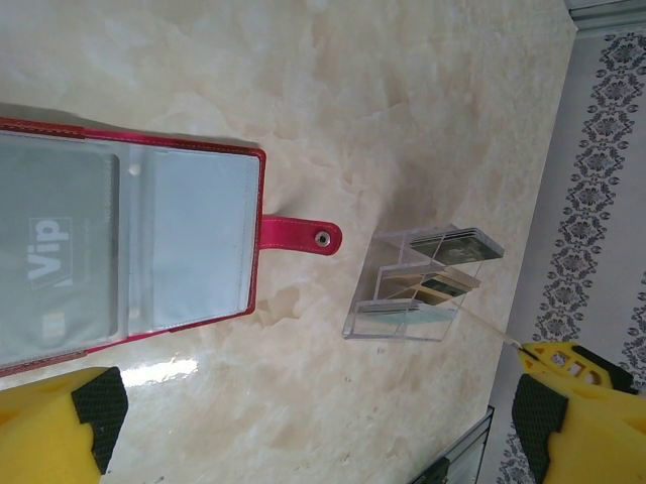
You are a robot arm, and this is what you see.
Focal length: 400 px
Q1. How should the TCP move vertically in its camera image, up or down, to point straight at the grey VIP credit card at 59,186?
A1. Up in the wrist-cam view.

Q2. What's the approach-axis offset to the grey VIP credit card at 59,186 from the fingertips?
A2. 8.4 cm ahead.

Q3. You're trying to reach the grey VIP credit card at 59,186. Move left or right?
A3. Should be left.

